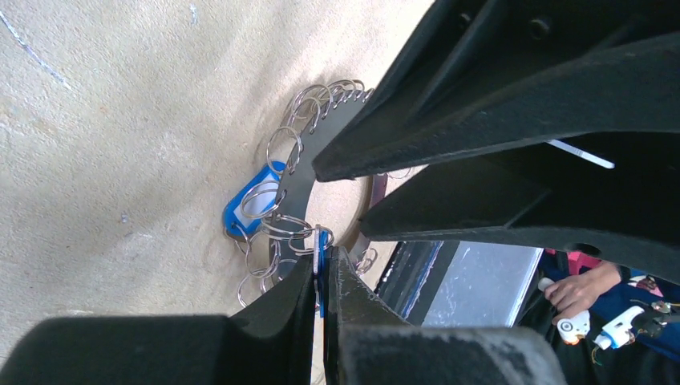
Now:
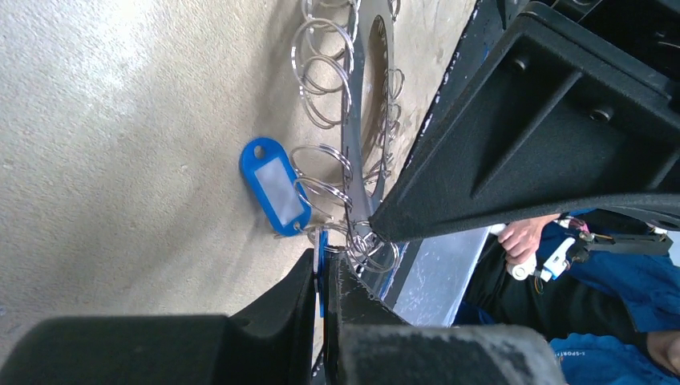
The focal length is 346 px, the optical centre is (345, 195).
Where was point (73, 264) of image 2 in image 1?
[167, 198]
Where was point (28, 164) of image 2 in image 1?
[155, 122]
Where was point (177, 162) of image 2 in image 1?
[241, 140]
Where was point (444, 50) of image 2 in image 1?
hidden
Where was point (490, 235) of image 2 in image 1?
[536, 290]
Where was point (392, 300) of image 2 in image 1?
[419, 314]
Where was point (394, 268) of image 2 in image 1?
[420, 281]
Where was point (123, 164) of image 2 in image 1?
[207, 134]
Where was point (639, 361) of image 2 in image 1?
out of view
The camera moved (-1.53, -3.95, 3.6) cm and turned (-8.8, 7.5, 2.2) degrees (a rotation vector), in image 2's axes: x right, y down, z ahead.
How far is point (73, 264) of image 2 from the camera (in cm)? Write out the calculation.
Match in image 1: (167, 198)
Lens distortion: small
Without the rotation = (167, 198) rotated by (8.8, -7.5, -2.2) degrees = (102, 151)
Parallax in y = 151 − 264 = -113 px
Pixels from centre = 151 − 195 = -44 px
Depth = (focal length × move down − pixels from centre × move ahead) / parallax = (346 × (-3.95) − (-44) × 3.6) / (-113) = (-1366.7 − (-158.4)) / (-113) = -1208.3 / (-113) = 10.7 cm
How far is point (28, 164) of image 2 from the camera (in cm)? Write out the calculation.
Match in image 1: (155, 122)
Lens distortion: small
Without the rotation = (155, 122) rotated by (8.8, -7.5, -2.2) degrees = (76, 64)
Parallax in y = 64 − 164 = -100 px
Pixels from centre = 64 − 195 = -131 px
Depth = (focal length × move down − pixels from centre × move ahead) / parallax = (346 × (-3.95) − (-131) × 3.6) / (-100) = (-1366.7 − (-471.6)) / (-100) = -895.1 / (-100) = 9.0 cm
